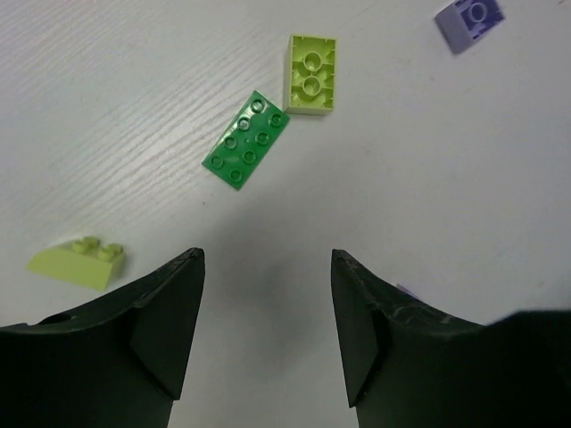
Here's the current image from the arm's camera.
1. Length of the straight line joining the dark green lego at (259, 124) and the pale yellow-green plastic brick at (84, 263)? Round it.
around 6 inches
